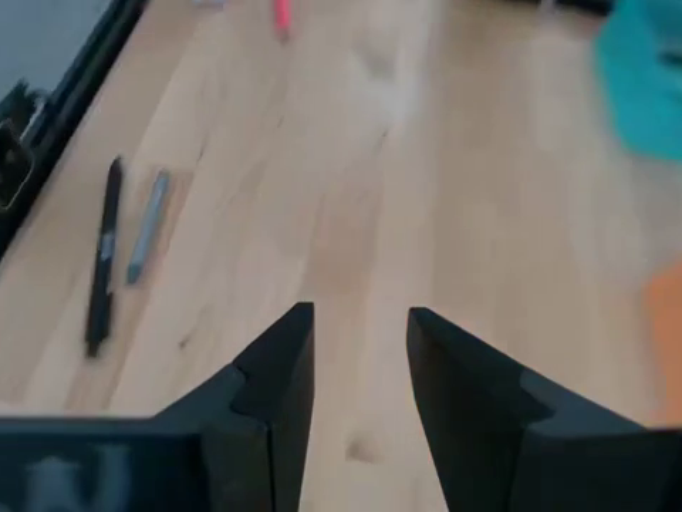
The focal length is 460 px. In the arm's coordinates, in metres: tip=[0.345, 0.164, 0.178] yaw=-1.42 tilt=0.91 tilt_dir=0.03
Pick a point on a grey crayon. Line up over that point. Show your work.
Grey crayon: at (154, 205)
Going straight down, the gripper lands at: (283, 449)
Offset right in the image ≈ -0.098 m
Offset up in the image ≈ 0.153 m
Image right, in the arm's axes = (cos(yaw), sin(yaw)) = (cos(-1.42), sin(-1.42)) = (0.150, -0.989)
Image up, in the arm's axes = (-sin(yaw), cos(yaw)) = (0.989, 0.150)
Move = offset right × image right + offset up × image up = -0.098 × (0.150, -0.989) + 0.153 × (0.989, 0.150) = (0.137, 0.120) m
New position = tip + move = (0.345, 0.164) + (0.137, 0.120) = (0.482, 0.284) m
Length of the move = √(0.137² + 0.120²) = 0.182 m
Lined up before the move (within 0.02 m)? 0.182 ≥ 0.02, so no
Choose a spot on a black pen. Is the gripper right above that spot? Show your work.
Black pen: at (101, 293)
Going straight down, the gripper lands at: (283, 449)
Offset right in the image ≈ -0.118 m
Offset up in the image ≈ 0.085 m
Image right, in the arm's axes = (cos(yaw), sin(yaw)) = (cos(-1.42), sin(-1.42)) = (0.150, -0.989)
Image up, in the arm's axes = (-sin(yaw), cos(yaw)) = (0.989, 0.150)
Move = offset right × image right + offset up × image up = -0.118 × (0.150, -0.989) + 0.085 × (0.989, 0.150) = (0.066, 0.129) m
New position = tip + move = (0.345, 0.164) + (0.066, 0.129) = (0.411, 0.293) m
Length of the move = √(0.066² + 0.129²) = 0.145 m
Lined up (within 0.02 m)? 0.145 ≥ 0.02, so no
